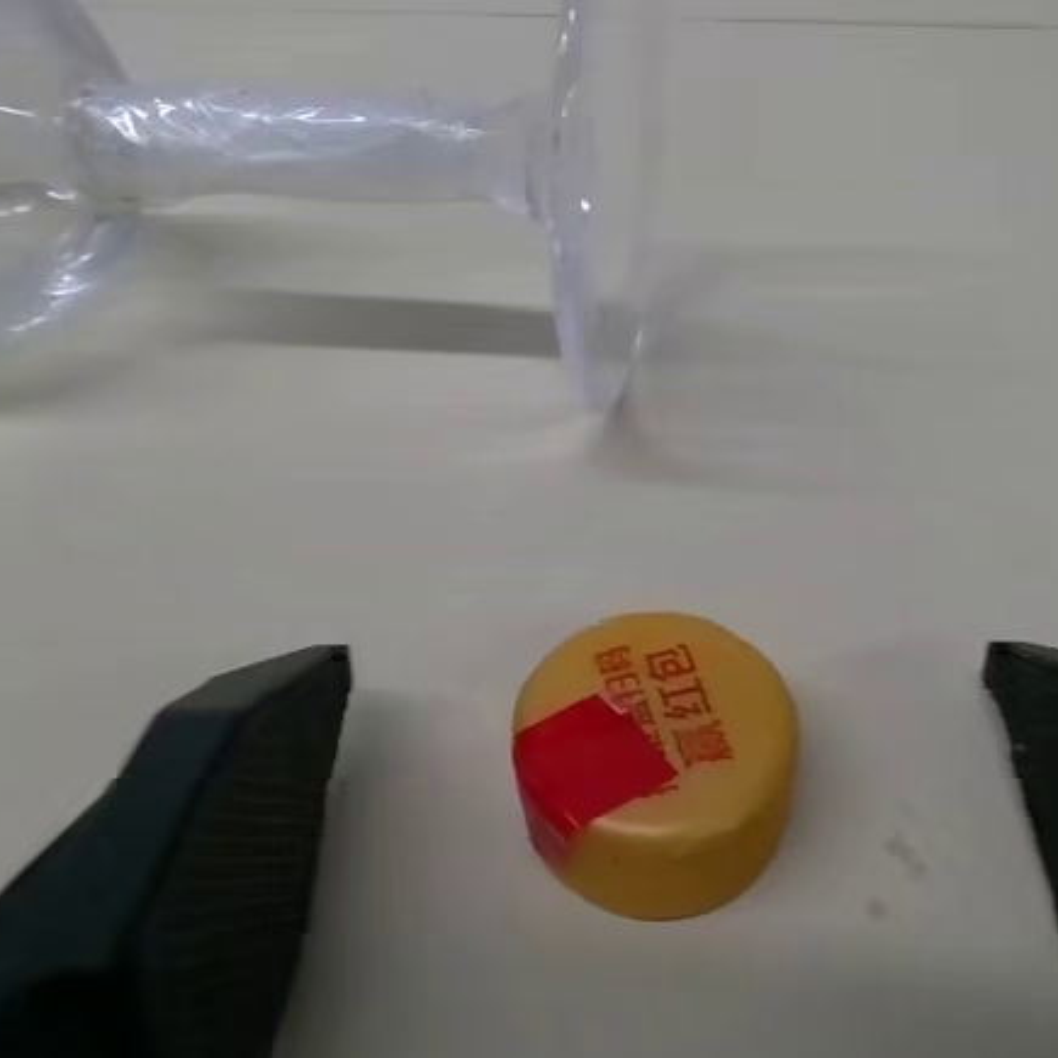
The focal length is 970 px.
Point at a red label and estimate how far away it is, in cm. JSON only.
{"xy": [587, 760], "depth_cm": 8.9}
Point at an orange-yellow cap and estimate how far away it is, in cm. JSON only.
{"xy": [657, 728], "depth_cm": 9.1}
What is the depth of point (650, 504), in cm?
13.4
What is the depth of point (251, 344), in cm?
15.5
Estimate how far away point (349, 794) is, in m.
0.102
